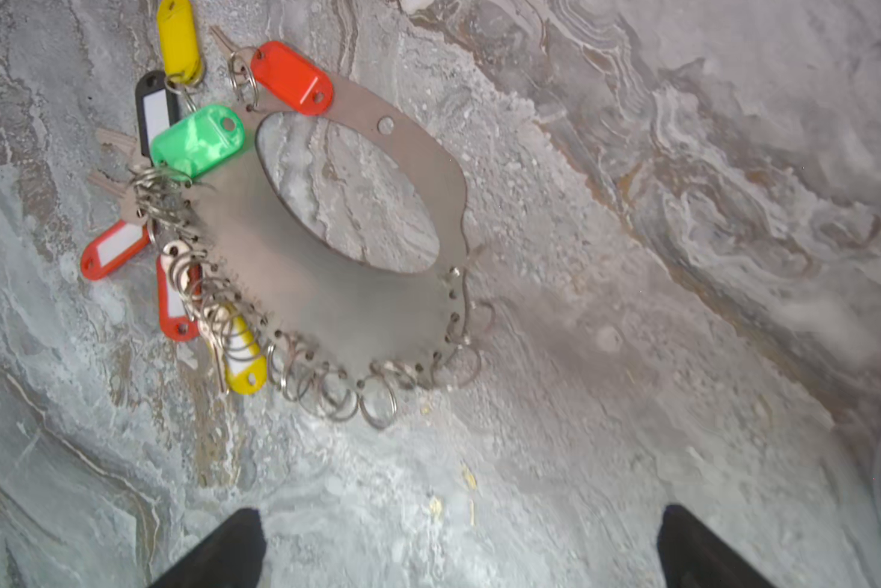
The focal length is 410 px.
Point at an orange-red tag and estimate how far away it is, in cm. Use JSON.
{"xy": [287, 72], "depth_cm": 20.3}
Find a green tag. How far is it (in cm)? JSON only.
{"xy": [202, 139], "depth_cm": 20.0}
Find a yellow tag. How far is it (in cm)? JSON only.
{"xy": [174, 14], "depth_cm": 22.0}
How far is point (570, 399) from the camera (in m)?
0.17
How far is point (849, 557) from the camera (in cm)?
15.0
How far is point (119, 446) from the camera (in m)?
0.21
